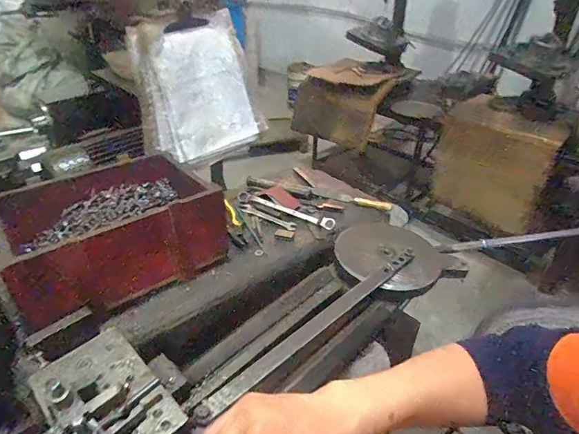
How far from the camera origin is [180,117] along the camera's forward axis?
2.953ft

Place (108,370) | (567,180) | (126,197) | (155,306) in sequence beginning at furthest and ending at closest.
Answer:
(567,180) → (126,197) → (155,306) → (108,370)

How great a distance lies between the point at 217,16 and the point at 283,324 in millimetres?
719

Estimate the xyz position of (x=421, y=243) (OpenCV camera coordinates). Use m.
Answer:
(0.260, 0.053, 0.783)

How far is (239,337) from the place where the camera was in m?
0.633

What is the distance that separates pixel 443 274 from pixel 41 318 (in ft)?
2.225

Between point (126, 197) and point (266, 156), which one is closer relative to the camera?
point (126, 197)

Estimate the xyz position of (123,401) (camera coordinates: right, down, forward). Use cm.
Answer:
(-18.3, 20.3, 41.8)

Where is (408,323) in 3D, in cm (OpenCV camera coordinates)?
(22.3, 20.1, 74.4)

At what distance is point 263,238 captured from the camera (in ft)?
2.748

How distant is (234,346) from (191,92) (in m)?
0.598

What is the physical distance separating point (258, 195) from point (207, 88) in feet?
0.940

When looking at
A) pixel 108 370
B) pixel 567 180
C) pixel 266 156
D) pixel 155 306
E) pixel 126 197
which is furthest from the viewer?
pixel 266 156

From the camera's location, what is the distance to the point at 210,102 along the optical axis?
94.1 centimetres

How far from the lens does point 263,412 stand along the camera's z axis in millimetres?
285

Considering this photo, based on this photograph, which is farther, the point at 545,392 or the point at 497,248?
the point at 497,248

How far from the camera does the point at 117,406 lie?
0.411 metres

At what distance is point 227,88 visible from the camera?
0.962m

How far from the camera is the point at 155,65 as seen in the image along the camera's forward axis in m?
0.841

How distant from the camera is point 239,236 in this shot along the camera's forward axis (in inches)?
32.63

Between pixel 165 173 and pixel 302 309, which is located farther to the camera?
pixel 165 173

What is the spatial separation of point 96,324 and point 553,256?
84.1cm

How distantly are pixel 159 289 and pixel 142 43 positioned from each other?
52.2 centimetres
